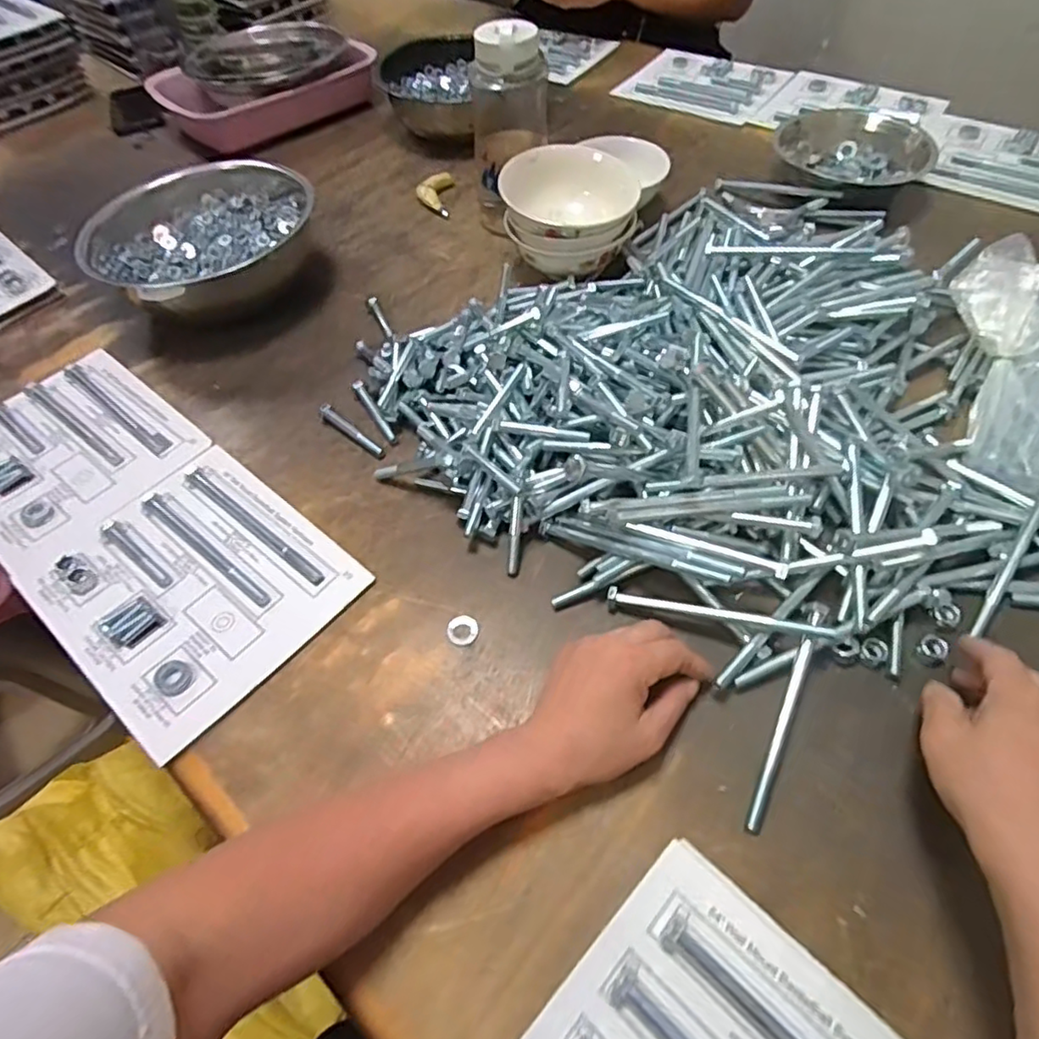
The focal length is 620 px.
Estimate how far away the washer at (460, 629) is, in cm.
46.2
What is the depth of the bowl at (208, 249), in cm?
69.7
